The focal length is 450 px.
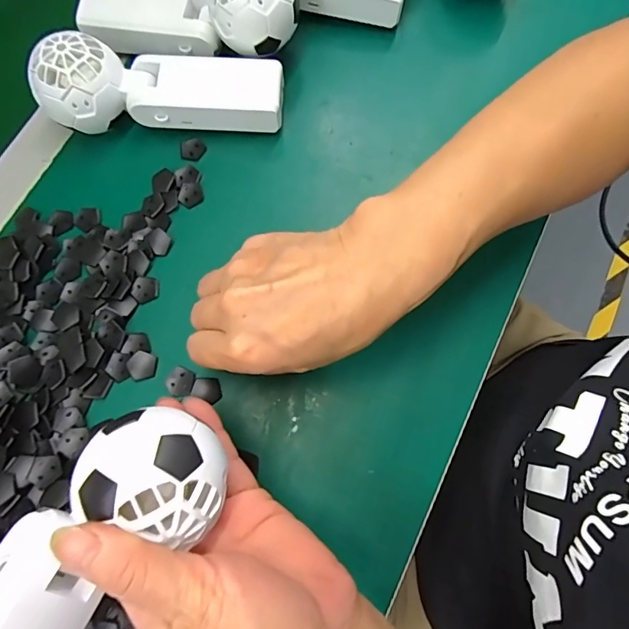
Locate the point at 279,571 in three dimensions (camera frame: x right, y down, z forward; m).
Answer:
(-0.014, 0.107, 0.187)

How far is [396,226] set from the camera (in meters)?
0.21

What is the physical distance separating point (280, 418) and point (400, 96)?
257 mm

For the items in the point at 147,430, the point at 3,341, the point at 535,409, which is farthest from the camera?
the point at 535,409

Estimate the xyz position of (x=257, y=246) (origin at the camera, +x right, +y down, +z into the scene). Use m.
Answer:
(-0.029, -0.035, 0.231)

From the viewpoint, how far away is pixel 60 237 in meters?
0.32

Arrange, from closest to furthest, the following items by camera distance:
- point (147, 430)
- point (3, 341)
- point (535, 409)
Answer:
point (147, 430), point (3, 341), point (535, 409)

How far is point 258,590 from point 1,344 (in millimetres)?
239

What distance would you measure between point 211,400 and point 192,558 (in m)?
0.12

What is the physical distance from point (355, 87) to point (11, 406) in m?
0.33

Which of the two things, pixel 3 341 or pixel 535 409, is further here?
pixel 535 409

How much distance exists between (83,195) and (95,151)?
0.04 metres

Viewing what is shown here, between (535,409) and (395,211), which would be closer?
(395,211)

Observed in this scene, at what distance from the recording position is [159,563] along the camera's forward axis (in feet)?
0.54

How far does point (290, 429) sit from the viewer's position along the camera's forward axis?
27.9cm

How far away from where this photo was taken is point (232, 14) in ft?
0.99

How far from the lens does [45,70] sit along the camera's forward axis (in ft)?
0.97

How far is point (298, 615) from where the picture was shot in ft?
0.55

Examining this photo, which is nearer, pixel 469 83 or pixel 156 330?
pixel 156 330

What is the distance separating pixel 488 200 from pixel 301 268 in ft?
0.31

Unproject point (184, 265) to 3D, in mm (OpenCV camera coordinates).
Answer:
(-91, -34, 316)

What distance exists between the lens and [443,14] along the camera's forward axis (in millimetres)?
366

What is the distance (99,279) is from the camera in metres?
0.31
